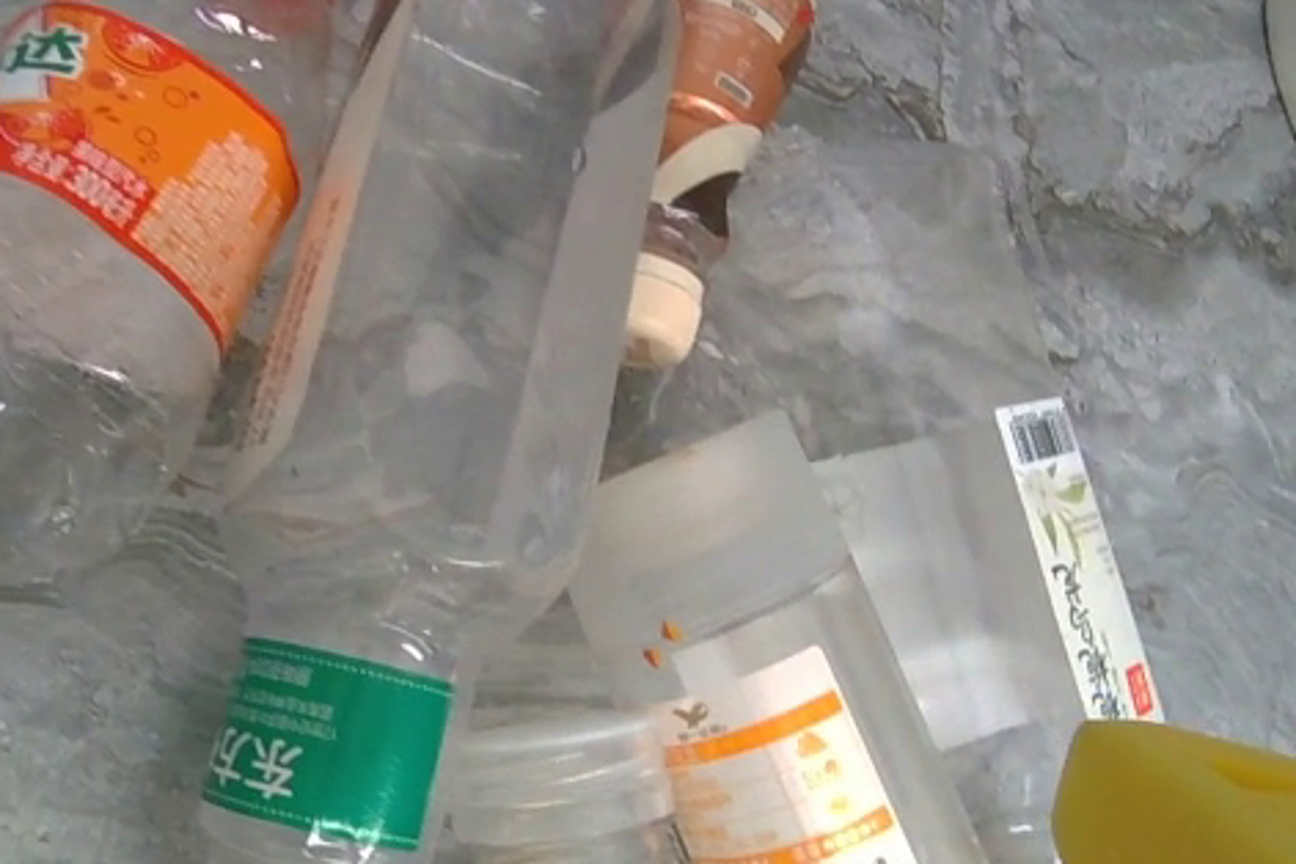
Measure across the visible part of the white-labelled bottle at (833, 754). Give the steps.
Real size: about 5.1 cm
Edges: (681, 821), (920, 716)
Size in the image = sqrt((920 - 681)^2 + (821 - 716)^2) = 261 px
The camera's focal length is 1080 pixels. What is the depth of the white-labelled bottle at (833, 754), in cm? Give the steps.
Distance = focal length * real size / size in the image = 1080 * 5.1 / 261 = 21.1 cm
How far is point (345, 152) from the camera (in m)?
0.199
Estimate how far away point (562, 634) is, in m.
0.243
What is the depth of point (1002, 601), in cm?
30.3
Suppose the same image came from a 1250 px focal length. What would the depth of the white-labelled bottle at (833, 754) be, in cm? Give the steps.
Distance = focal length * real size / size in the image = 1250 * 5.1 / 261 = 24.4 cm
